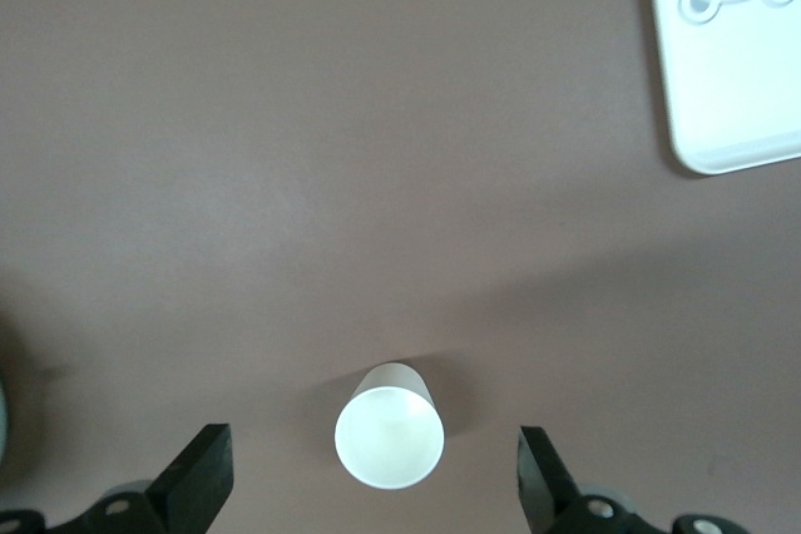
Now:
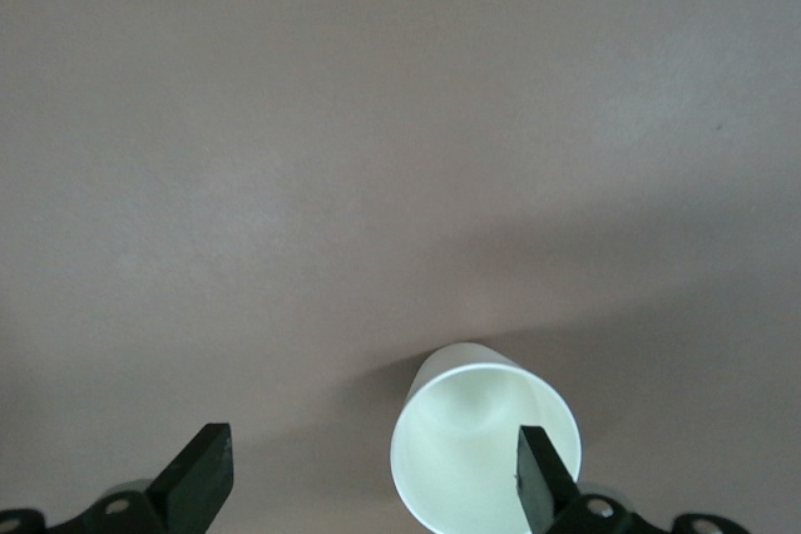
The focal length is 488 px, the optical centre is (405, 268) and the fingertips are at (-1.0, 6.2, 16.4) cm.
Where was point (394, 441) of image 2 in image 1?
[339, 425]
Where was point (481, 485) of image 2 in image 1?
[399, 453]
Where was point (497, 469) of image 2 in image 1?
[410, 443]
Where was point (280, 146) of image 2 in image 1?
[272, 232]
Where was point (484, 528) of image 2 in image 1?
[396, 477]
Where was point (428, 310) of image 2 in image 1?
[367, 341]
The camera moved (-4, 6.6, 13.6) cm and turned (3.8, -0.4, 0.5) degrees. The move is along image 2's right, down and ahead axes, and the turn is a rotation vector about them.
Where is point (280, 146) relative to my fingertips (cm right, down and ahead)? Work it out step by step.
In image 1: (272, 232)
Lens distortion: small
Corrected for the turn = (272, 232) rotated by (-3.8, 0.4, -0.5) degrees = (276, 266)
Disparity in y = 266 - 146 = 120 px
Pixels from centre = 266 - 268 = -2 px
Depth = (focal length * move down - pixels from centre * move ahead) / disparity = (488 * 6.6 - (-2) * 13.6) / 120 = (3220.8 - (-27.2)) / 120 = 3248 / 120 = 27.1 cm
Right of the camera = (x - centre x) * depth / focal length = (280 - 405) * 27.1 / 488 = -6.9 cm
Down from the camera = (y - centre y) * depth / focal length = (146 - 268) * 27.1 / 488 = -6.8 cm
From the fingertips = (right, down, depth) - fingertips = (-6.9, -6.8, 27.1) - (-1.0, 6.2, 16.4) = (-5.9, -13.0, 10.7) cm
If I closed now, would that point be between the fingertips? no
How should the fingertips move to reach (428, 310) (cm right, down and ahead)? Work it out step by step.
In image 1: (367, 341)
Lens distortion: small
Corrected for the turn = (367, 341) rotated by (-3.8, 0.4, -0.5) degrees = (371, 375)
Disparity in y = 375 - 310 = 65 px
Pixels from centre = 375 - 268 = 107 px
Depth = (focal length * move down - pixels from centre * move ahead) / disparity = (488 * 6.6 - 107 * 13.6) / 65 = (3220.8 - 1455.2) / 65 = 1765.6 / 65 = 27.2 cm
Right of the camera = (x - centre x) * depth / focal length = (428 - 405) * 27.2 / 488 = 1.3 cm
Down from the camera = (y - centre y) * depth / focal length = (310 - 268) * 27.2 / 488 = 2.3 cm
From the fingertips = (right, down, depth) - fingertips = (1.3, 2.3, 27.2) - (-1.0, 6.2, 16.4) = (2.3, -3.9, 10.8) cm
If I closed now, would that point be between the fingertips? no
